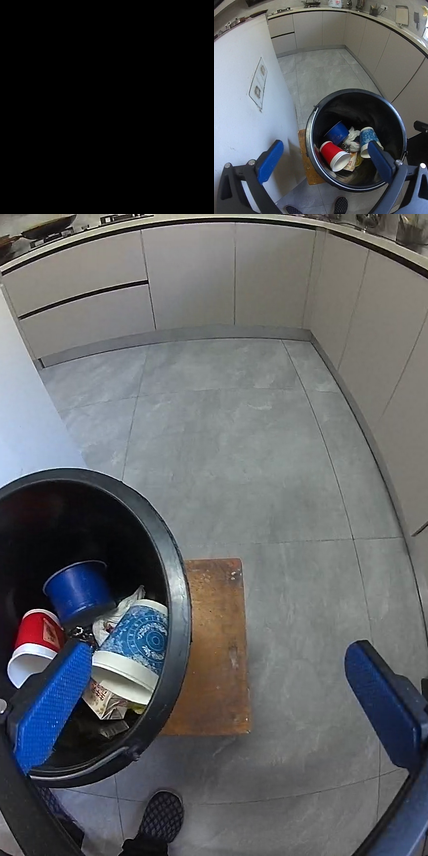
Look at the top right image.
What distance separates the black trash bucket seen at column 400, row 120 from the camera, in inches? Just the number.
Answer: 8.3
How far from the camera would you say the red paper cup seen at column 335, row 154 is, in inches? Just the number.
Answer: 10.1
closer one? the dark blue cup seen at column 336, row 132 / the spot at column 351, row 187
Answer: spot at column 351, row 187
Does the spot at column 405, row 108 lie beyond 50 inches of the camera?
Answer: nope
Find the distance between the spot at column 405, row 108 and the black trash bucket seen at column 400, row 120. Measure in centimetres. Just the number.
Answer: 79.0
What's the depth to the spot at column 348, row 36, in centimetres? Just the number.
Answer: 134.3
